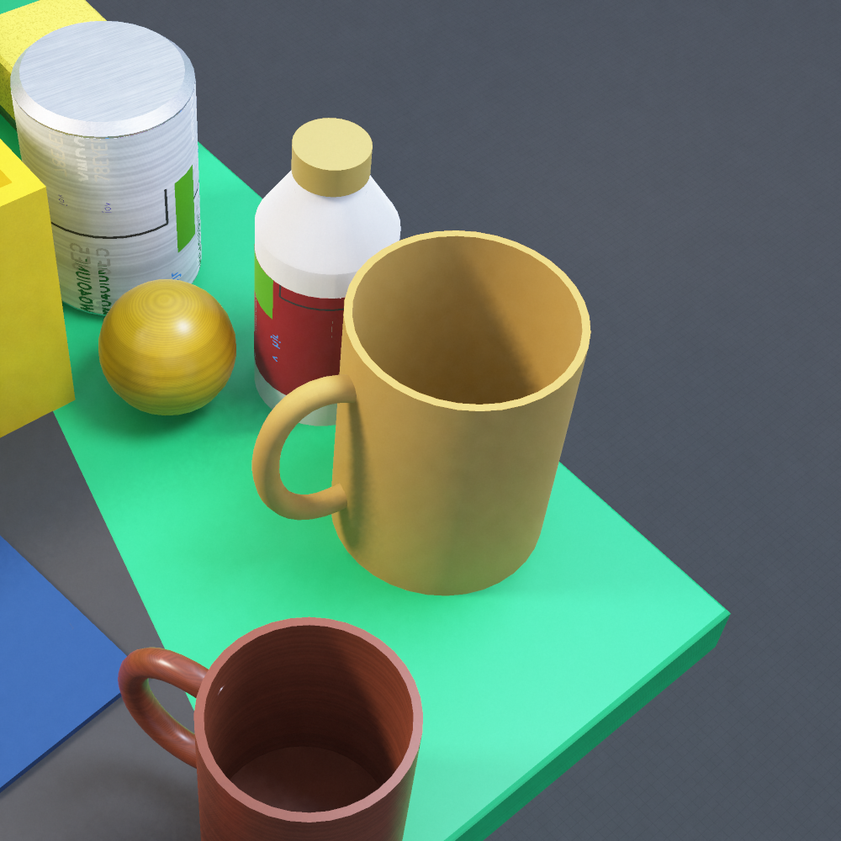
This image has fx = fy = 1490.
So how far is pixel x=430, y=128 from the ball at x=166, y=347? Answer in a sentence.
That's roughly 131 cm.

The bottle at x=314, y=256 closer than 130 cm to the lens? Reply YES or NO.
YES

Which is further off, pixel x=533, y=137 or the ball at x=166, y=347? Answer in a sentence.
It would be pixel x=533, y=137.

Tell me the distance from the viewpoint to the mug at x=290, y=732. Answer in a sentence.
Its depth is about 53 cm.

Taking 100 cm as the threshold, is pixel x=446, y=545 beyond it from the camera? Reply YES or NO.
NO

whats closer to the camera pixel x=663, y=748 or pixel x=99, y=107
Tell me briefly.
Pixel x=99, y=107, it seems.

